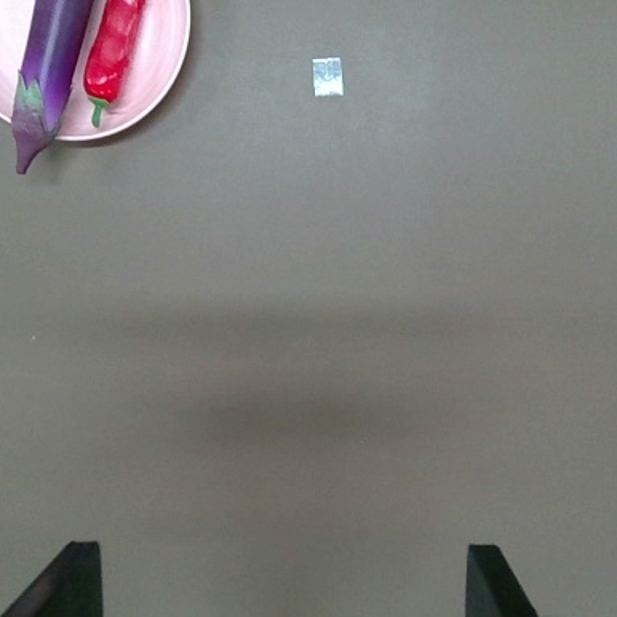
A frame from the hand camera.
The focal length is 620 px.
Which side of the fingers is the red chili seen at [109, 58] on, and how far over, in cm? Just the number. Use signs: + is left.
16.1

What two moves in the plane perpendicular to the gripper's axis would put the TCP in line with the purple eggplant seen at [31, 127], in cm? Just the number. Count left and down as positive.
(21.7, -18.4)

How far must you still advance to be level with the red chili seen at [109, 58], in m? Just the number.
0.344

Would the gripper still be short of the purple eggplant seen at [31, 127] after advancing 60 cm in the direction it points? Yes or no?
No.

